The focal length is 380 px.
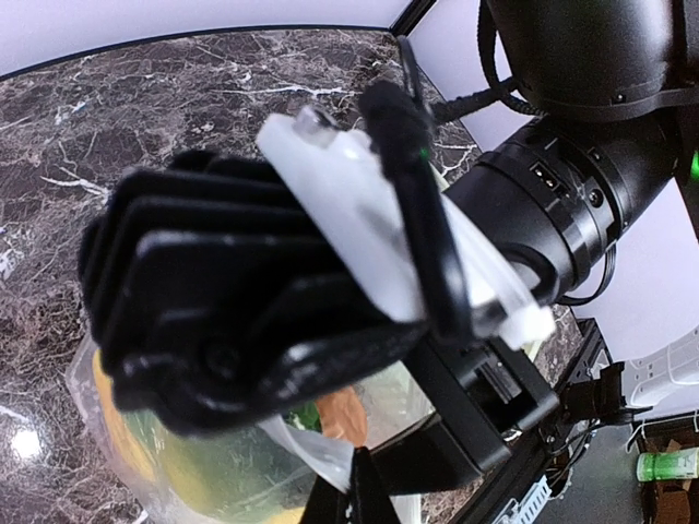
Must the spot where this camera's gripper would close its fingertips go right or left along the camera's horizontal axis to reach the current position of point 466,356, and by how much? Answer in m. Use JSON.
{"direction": "right", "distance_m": 0.030}

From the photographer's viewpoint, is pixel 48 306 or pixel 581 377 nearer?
pixel 48 306

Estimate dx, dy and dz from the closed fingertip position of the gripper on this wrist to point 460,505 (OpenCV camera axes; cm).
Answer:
(13.8, 23.0, 26.8)

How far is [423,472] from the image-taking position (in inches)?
3.50

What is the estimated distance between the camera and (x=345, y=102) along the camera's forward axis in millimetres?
507

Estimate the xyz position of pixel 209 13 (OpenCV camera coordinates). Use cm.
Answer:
(-19.0, -36.2, 43.6)

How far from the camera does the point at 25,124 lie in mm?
287

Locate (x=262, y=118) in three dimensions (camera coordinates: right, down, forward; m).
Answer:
(-0.095, -0.178, 0.431)

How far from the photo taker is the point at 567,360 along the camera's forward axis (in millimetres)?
541

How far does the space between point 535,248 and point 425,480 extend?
0.073 metres

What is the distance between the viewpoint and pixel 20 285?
248 mm

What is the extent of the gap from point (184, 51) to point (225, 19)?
10.6cm

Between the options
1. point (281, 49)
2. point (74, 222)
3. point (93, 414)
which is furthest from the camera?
point (281, 49)

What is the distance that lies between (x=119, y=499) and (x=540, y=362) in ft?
1.840

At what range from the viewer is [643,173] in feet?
0.322

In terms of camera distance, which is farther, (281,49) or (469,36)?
(469,36)

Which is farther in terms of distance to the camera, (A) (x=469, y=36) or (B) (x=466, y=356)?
(A) (x=469, y=36)

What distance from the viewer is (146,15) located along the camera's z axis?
0.377 meters

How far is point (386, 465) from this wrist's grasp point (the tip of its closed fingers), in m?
0.011

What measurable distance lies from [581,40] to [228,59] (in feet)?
1.582

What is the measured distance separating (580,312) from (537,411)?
0.721 meters

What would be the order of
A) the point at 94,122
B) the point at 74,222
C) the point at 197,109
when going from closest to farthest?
the point at 74,222 → the point at 94,122 → the point at 197,109

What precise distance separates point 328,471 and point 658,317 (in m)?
0.751

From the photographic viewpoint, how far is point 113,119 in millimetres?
340

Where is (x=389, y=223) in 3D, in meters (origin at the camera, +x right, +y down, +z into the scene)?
(0.007, -0.006, 0.052)

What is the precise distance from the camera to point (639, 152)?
3.79 inches

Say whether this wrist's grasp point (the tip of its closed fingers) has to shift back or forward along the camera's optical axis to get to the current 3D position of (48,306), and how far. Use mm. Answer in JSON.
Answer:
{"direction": "forward", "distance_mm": 164}
